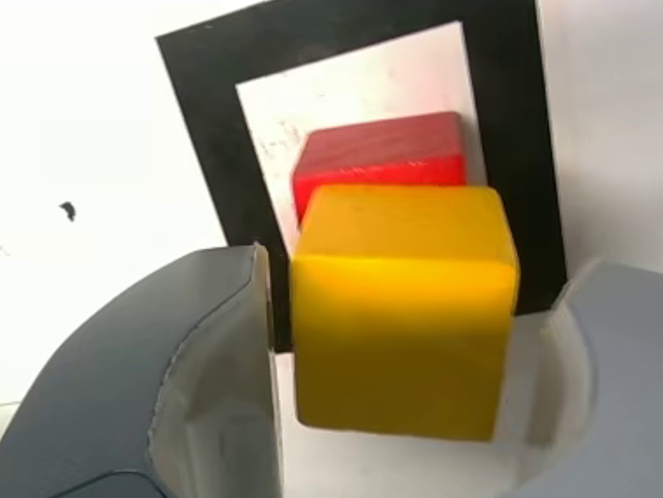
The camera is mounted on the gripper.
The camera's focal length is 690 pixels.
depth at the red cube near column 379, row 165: 16.1 cm
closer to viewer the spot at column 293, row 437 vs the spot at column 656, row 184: the spot at column 656, row 184
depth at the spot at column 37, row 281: 22.9 cm
